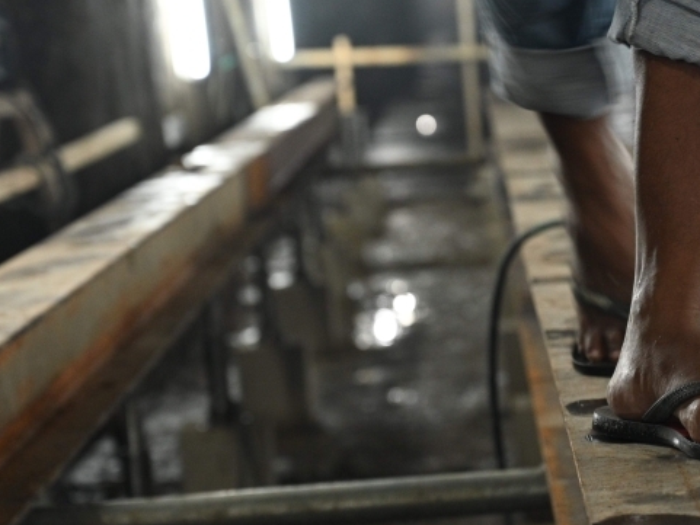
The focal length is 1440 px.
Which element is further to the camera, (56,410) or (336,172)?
(336,172)

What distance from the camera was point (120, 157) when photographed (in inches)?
251

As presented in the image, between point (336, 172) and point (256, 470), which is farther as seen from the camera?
point (336, 172)

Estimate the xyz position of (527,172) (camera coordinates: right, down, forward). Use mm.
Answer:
(582, -297, 4708)

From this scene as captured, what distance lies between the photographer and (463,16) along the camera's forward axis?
1349 centimetres

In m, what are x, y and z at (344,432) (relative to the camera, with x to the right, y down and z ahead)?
(-0.02, 0.72, 6.12)

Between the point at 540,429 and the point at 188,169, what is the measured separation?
3.17 m

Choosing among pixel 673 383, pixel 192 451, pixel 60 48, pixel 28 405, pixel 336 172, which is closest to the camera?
pixel 673 383

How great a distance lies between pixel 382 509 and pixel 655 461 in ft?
3.79

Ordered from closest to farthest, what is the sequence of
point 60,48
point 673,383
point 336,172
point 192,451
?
point 673,383
point 192,451
point 60,48
point 336,172

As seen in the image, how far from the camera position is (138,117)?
6.73 meters

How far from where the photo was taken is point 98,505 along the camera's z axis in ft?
8.48

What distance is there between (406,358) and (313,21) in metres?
9.06

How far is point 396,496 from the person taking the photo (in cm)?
264

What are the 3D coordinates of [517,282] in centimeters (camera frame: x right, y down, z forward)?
(57, 7, 488)

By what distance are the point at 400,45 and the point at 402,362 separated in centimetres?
1056

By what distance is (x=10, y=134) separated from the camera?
571 centimetres

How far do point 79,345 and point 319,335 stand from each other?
461cm

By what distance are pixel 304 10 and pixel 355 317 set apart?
7.98m

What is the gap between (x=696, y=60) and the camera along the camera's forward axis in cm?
160

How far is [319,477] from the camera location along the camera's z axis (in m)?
5.58

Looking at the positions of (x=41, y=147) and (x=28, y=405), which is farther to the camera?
(x=41, y=147)

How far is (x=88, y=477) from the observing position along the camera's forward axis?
5559mm
